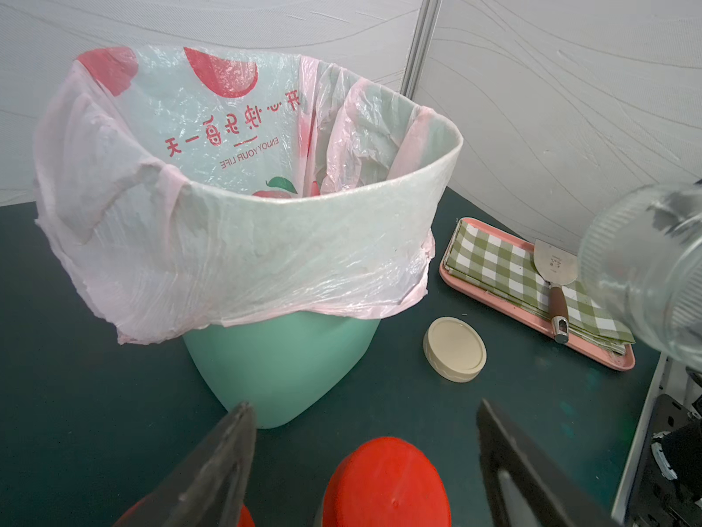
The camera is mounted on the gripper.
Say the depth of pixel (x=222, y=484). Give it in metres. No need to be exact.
0.08 metres
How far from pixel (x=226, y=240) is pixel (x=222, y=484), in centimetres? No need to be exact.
8 centimetres
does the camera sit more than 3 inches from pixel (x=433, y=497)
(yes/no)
Yes
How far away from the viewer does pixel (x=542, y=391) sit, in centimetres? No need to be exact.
37 centimetres
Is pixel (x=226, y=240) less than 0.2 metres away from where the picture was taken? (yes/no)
Yes
